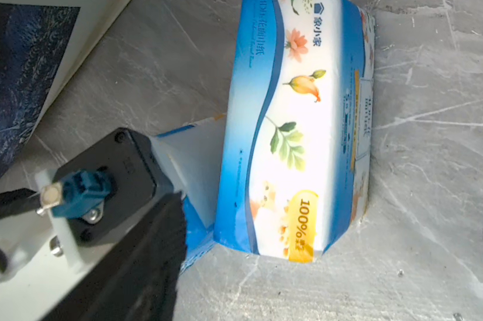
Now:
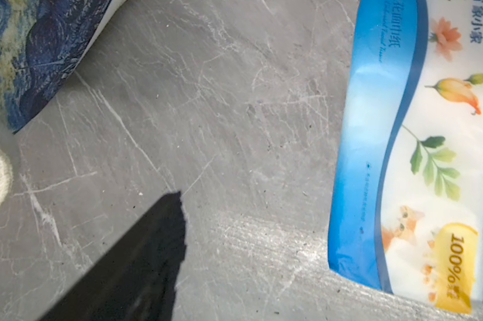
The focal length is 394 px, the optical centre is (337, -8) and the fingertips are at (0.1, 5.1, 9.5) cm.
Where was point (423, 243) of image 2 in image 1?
[280, 209]
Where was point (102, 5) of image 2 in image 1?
[50, 71]
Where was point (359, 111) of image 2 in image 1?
[235, 111]
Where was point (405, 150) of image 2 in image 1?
[267, 135]
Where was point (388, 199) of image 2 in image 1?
[254, 177]
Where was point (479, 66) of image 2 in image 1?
[319, 64]
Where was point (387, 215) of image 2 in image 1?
[254, 189]
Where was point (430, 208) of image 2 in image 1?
[285, 180]
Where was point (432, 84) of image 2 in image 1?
[287, 81]
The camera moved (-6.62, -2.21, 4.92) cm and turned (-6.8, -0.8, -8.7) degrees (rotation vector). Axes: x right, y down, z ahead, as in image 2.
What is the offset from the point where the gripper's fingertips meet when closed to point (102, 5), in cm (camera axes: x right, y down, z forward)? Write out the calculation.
In image 1: (50, 71)
Lens distortion: small
With the camera's turn undone = (50, 71) rotated by (6.8, 0.8, 8.7) degrees = (56, -20)
Shift in x = 56 - 102 = -46 px
Pixels from centre = 56 - 337 = -281 px
Depth = (focal length * move right - pixels from centre * move ahead) / shift = (394 * (-6.62) - (-281) * 4.92) / (-46) = (-2608.28 - (-1382.52)) / (-46) = -1225.76 / (-46) = 26.6 cm
Right of the camera = (x - centre x) * depth / focal length = (102 - 337) * 26.6 / 394 = -15.9 cm
Down from the camera = (y - centre y) * depth / focal length = (5 - (-8)) * 26.6 / 394 = 0.9 cm
Offset = (right, down, depth) - fingertips = (-15.9, 0.9, 26.6) - (0.1, 5.1, 9.5) = (-16.0, -4.2, 17.1) cm
Would the fingertips close on that exact spot? no
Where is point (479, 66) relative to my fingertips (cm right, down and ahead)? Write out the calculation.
In image 1: (319, 64)
Lens distortion: small
With the camera's turn undone = (319, 64) rotated by (6.8, 0.8, 8.7) degrees = (318, 14)
Shift in x = 318 - 479 = -161 px
Pixels from centre = 318 - 337 = -19 px
Depth = (focal length * move right - pixels from centre * move ahead) / shift = (394 * (-6.62) - (-19) * 4.92) / (-161) = (-2608.28 - (-93.48)) / (-161) = -2514.8 / (-161) = 15.6 cm
Right of the camera ≈ 5.7 cm
Down from the camera ≈ 2.7 cm
Offset = (right, down, depth) - fingertips = (5.7, 2.7, 15.6) - (0.1, 5.1, 9.5) = (5.6, -2.4, 6.1) cm
Would the fingertips close on that exact spot? no
